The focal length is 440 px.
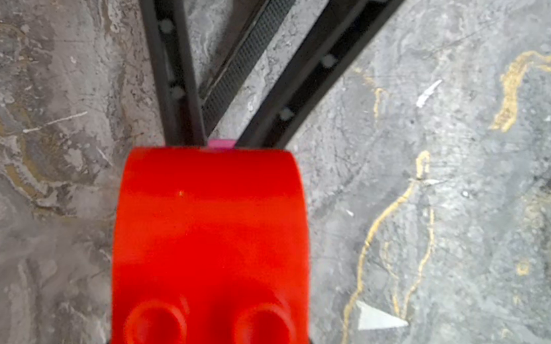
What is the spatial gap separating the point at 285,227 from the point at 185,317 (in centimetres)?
2.1

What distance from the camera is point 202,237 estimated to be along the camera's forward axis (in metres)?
0.075

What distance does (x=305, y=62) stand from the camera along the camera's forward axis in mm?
104

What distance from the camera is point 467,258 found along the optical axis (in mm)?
189

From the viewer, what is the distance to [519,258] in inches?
7.55

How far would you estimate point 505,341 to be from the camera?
0.629 feet

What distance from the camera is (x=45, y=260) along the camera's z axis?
6.48 inches

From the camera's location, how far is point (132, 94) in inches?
6.58

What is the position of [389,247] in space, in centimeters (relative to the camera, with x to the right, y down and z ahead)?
(4.1, 2.5, 18.4)

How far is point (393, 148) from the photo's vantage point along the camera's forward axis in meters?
0.183

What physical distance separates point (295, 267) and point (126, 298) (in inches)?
1.10

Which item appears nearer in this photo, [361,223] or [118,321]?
[118,321]

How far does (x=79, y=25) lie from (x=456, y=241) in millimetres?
166

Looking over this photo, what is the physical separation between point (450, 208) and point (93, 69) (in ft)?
0.484

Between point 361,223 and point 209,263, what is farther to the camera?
point 361,223

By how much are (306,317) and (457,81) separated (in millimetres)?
139

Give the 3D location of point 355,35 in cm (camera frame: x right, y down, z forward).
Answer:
(1.7, -2.9, 10.1)

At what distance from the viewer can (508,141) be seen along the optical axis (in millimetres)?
190

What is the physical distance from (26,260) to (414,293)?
0.482 ft

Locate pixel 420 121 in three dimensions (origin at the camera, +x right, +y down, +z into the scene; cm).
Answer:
(5.5, -2.0, 18.5)
